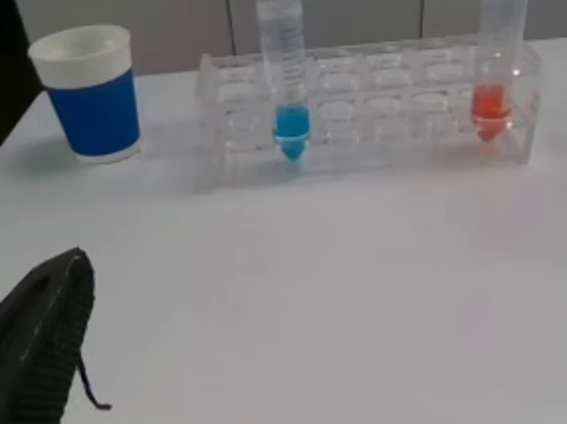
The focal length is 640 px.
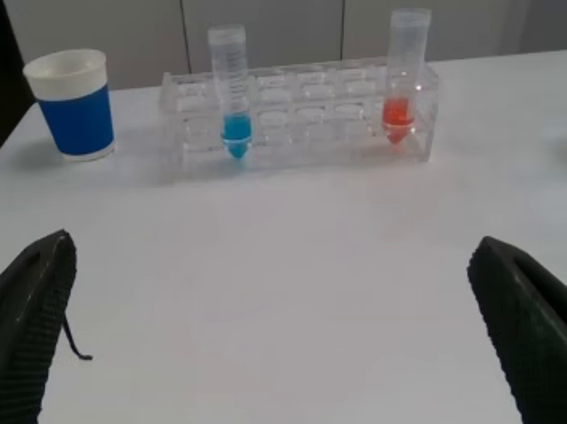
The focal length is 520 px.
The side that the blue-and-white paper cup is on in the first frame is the left.
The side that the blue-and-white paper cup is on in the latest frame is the left.
